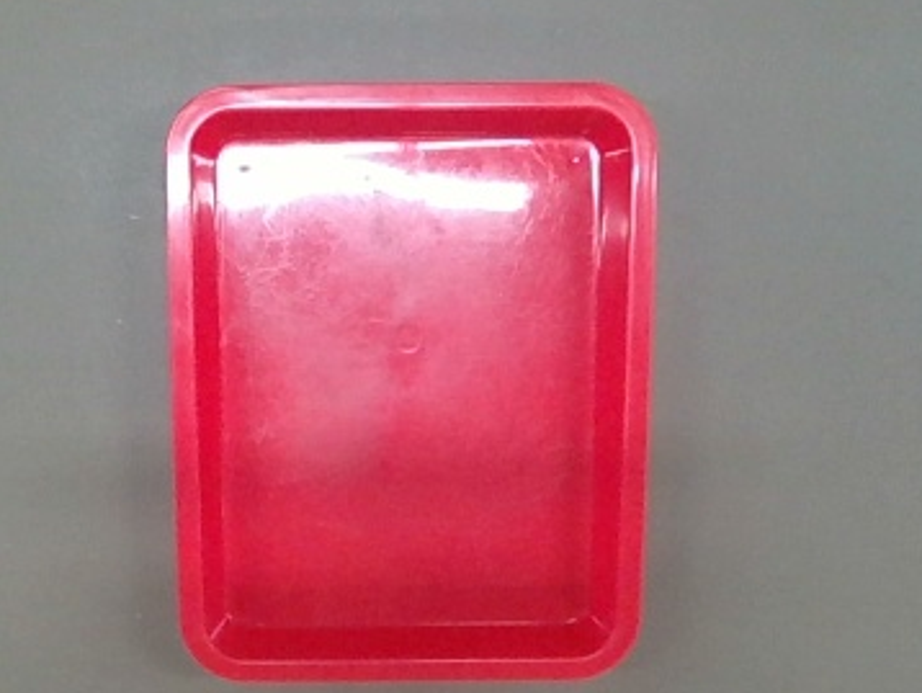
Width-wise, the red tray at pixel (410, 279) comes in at 26.0 cm.
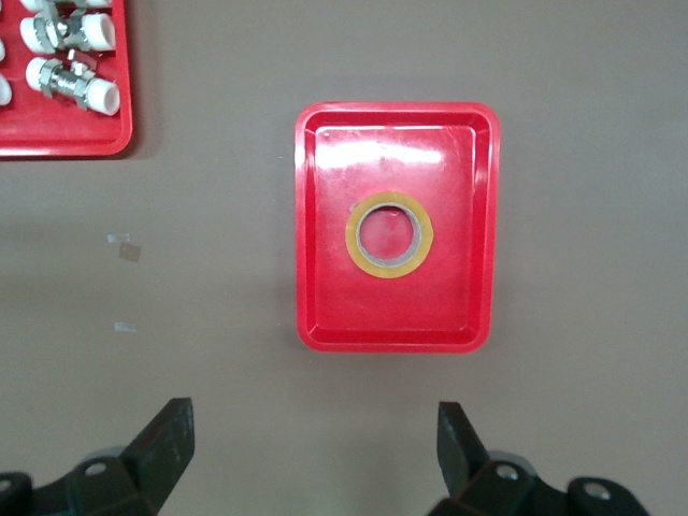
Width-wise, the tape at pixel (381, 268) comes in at 11.2 cm.
